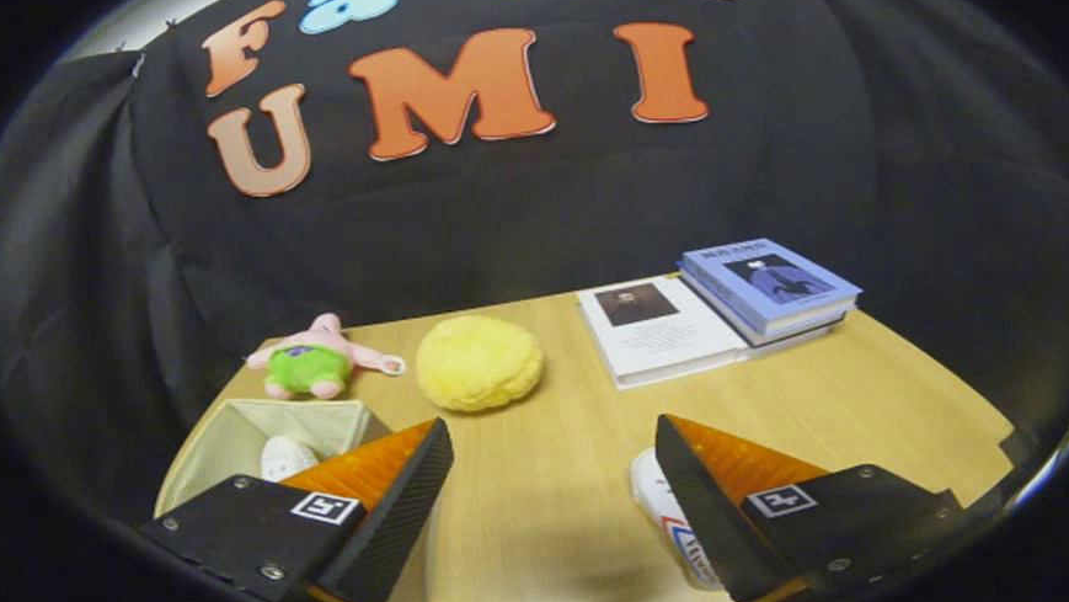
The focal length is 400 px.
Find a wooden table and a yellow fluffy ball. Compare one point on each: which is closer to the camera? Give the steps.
Wooden table: pixel (541, 517), depth ≈ 32.3 cm
Yellow fluffy ball: pixel (479, 362), depth ≈ 45.1 cm
Comparison: 32.3 < 45.1
Closer: wooden table
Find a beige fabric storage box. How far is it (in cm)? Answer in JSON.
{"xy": [245, 429], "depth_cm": 30.3}
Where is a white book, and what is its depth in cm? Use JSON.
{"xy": [657, 328], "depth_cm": 58.2}
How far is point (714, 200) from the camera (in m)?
0.802
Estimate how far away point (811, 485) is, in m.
0.073
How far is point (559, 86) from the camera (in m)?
0.675
